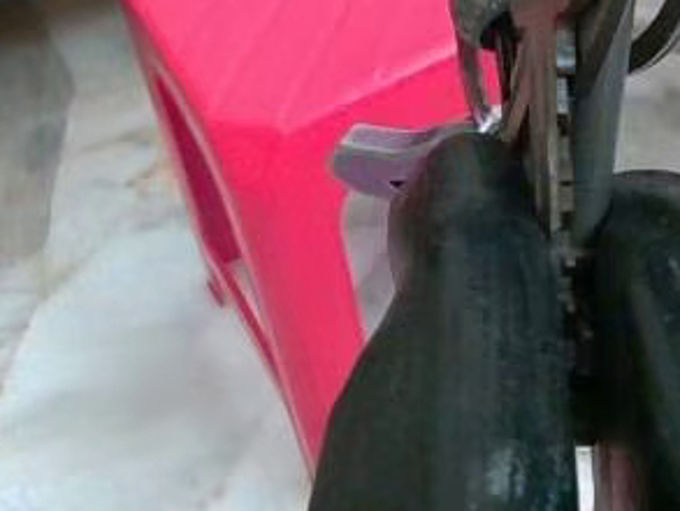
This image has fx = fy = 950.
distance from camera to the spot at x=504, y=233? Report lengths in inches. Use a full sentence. The distance from the camera to the spot at x=504, y=233 comes out to 2.9 inches.
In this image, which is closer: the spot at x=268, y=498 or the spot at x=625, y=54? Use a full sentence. Between the spot at x=268, y=498 and the spot at x=625, y=54, the lens is nearest to the spot at x=625, y=54.
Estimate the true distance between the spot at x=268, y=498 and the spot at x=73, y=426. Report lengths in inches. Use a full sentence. From the spot at x=268, y=498 to the spot at x=73, y=426 it is 8.8 inches.
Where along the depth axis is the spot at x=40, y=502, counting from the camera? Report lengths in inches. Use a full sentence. Measured from the camera, the spot at x=40, y=502 is 38.2 inches away.
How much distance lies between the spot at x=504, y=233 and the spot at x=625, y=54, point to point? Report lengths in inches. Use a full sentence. The actual distance between the spot at x=504, y=233 and the spot at x=625, y=54 is close to 0.7 inches.
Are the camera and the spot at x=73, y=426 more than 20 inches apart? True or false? True.
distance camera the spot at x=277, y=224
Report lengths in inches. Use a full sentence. The depth at the spot at x=277, y=224 is 24.9 inches.
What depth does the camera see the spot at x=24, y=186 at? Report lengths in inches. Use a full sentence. In camera coordinates, the spot at x=24, y=186 has a depth of 48.8 inches.
